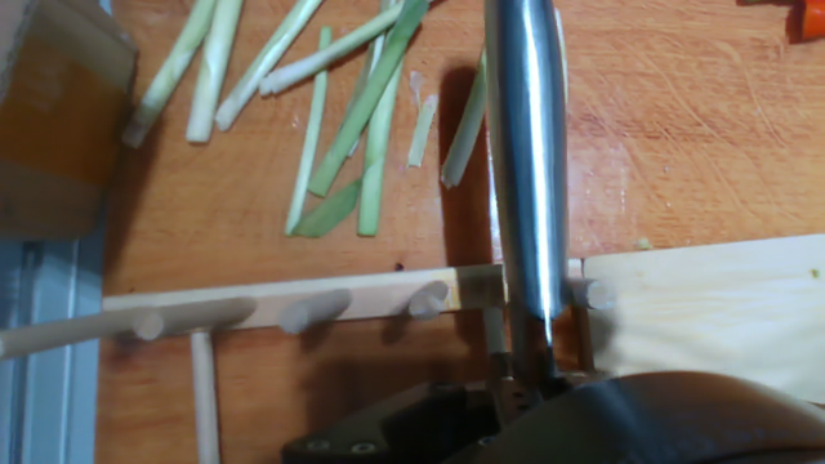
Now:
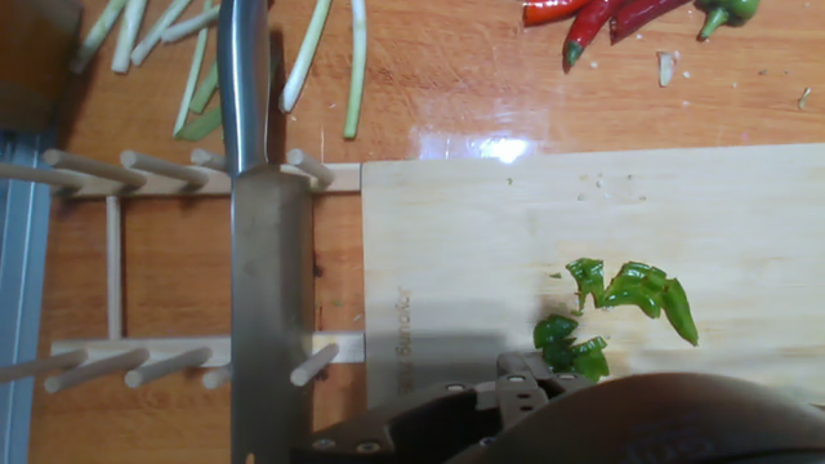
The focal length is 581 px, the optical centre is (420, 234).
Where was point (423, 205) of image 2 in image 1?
[684, 318]
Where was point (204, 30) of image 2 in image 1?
[322, 74]
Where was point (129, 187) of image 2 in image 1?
[228, 321]
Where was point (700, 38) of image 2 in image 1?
out of view
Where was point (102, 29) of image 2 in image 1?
[169, 79]
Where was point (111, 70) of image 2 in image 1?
[185, 139]
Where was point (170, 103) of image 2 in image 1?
[277, 183]
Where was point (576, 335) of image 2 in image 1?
out of view
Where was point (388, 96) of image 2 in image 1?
[598, 152]
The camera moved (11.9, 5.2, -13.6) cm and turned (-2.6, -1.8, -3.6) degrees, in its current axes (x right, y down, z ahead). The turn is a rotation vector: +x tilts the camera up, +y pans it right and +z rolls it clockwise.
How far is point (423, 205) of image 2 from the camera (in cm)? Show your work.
Same point in image 1: (684, 318)
Lens distortion: small
Without the rotation = (684, 318) rotated by (2.6, 1.8, 3.6) degrees = (700, 309)
Parallax in x = 700 - 423 = 277 px
Pixels from centre = 700 - 420 = 280 px
Depth = (focal length · move right - pixels from centre · move ahead) / parallax = (581 · 11.9 - 280 · (-13.6)) / 277 = (6913.9 - (-3808)) / 277 = 10721.9 / 277 = 38.7 cm
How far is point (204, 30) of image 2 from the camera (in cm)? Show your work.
Same point in image 1: (322, 74)
Lens distortion: small
Without the rotation = (322, 74) rotated by (2.6, 1.8, 3.6) degrees = (351, 41)
Parallax in x = 351 - 204 = 147 px
Pixels from centre = 351 - 420 = -69 px
Depth = (focal length · move right - pixels from centre · move ahead) / parallax = (581 · 11.9 - (-69) · (-13.6)) / 147 = (6913.9 - 938.4) / 147 = 5975.5 / 147 = 40.6 cm
